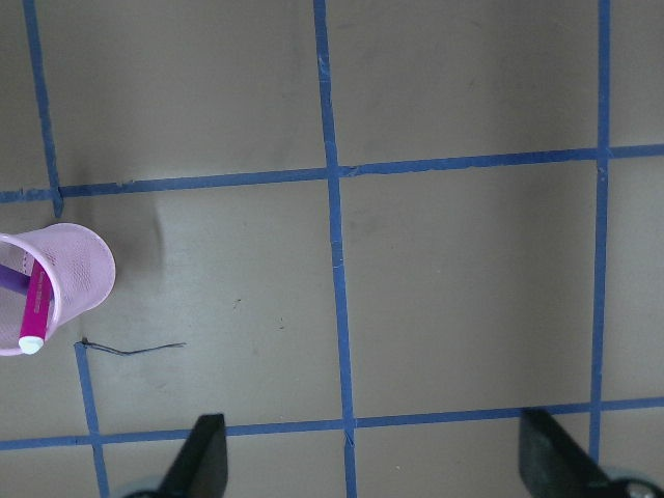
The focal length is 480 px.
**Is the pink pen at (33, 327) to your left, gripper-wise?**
Yep

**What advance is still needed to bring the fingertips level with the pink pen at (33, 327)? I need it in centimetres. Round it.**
~18 centimetres

